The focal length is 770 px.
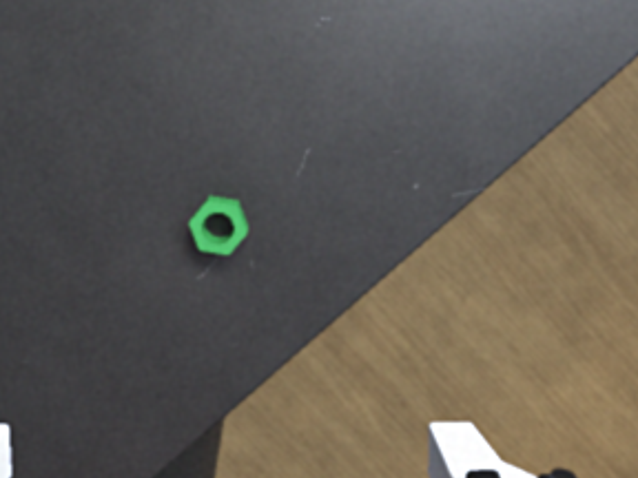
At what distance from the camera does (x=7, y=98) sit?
1.239ft

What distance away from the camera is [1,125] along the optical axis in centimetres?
38.1

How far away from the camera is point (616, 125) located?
48.56 inches

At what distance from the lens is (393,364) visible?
131.8cm

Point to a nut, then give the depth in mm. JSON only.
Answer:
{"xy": [218, 242], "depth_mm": 391}

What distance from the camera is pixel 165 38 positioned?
14.72 inches

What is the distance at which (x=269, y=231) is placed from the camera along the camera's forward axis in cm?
40.1

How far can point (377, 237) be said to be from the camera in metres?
0.404
